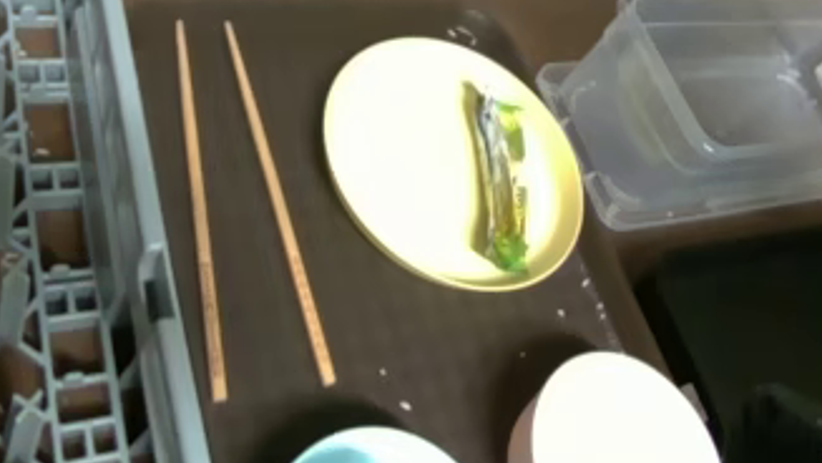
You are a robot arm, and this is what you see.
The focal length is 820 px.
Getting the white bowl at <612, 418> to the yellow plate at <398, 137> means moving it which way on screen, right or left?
left

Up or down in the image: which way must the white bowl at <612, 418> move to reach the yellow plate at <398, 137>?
up

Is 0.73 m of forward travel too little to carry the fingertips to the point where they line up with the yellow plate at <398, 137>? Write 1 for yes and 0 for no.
0

